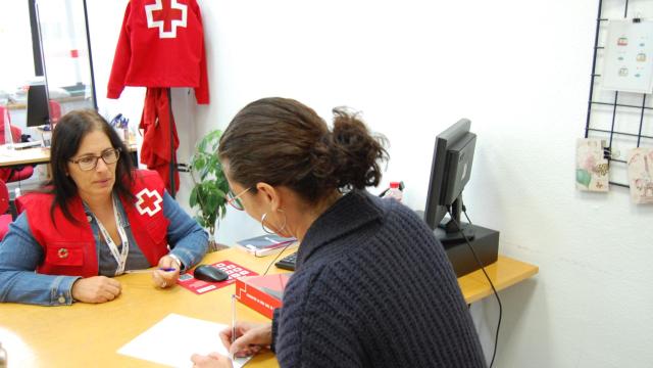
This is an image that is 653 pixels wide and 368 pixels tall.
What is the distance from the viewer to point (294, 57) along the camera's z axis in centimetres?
285

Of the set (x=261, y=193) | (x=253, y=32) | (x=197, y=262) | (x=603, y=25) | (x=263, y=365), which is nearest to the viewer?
(x=261, y=193)

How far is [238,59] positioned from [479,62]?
1.58m

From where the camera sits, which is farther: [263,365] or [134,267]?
[134,267]

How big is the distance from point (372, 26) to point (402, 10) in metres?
0.17

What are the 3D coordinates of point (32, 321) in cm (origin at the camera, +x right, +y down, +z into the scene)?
(-82, 38, 159)

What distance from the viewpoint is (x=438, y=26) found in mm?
2164

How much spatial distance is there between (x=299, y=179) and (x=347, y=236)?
0.14 metres

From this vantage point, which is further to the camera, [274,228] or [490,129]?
[490,129]

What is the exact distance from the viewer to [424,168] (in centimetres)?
231

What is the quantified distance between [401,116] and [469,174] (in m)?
0.47

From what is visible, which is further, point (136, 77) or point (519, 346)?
point (136, 77)

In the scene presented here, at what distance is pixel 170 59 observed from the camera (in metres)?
3.24

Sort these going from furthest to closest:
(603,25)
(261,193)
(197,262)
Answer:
1. (197,262)
2. (603,25)
3. (261,193)

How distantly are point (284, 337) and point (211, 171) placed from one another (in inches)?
89.4

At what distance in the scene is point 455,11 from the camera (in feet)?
6.90

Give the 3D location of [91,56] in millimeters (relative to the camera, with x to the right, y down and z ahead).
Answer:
(-1918, -1036, 4629)

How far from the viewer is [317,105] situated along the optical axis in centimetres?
275

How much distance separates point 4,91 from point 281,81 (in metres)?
3.96

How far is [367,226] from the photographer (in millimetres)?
1015

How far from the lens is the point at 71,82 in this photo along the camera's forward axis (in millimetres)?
4766

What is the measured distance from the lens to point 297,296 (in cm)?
96

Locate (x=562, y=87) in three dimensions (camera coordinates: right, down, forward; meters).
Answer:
(0.77, -0.31, 1.84)
